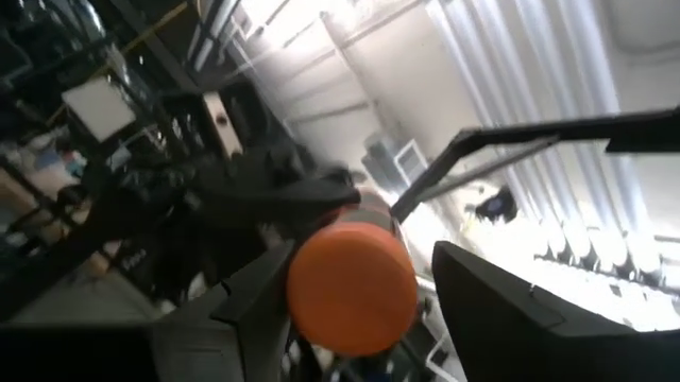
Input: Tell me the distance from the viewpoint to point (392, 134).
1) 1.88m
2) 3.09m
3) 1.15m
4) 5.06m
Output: 2
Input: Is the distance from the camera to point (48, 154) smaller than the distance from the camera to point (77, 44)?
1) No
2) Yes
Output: 2
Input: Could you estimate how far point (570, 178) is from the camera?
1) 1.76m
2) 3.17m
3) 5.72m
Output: 1
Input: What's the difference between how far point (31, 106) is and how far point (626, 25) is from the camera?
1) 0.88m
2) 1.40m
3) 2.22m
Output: 3
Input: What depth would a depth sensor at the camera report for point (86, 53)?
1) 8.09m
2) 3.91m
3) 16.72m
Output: 2
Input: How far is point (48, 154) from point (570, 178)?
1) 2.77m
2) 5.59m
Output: 1
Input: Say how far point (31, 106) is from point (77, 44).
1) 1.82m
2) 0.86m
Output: 2
